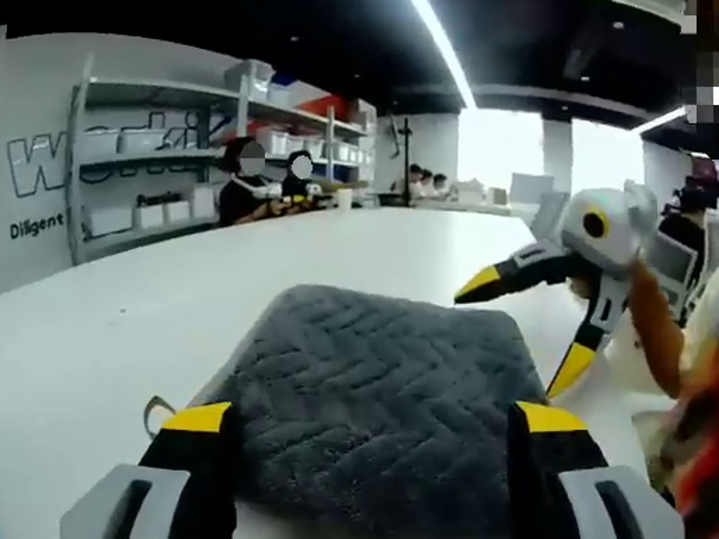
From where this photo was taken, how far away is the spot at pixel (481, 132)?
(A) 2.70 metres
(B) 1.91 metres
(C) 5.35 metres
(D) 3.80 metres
(C)
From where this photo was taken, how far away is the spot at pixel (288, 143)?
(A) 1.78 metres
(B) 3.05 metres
(B)
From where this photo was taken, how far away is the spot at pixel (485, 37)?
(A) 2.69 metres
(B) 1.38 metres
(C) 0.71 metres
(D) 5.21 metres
(A)
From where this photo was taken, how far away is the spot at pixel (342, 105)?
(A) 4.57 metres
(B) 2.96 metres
(A)
